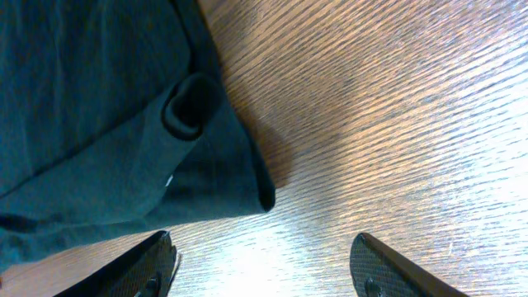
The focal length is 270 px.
### With respect to the gripper, is the navy garment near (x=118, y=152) located on the left or on the right?
left

### Is the gripper going to be short of the navy garment even after moving 0.049 meters in the direction it points?
yes

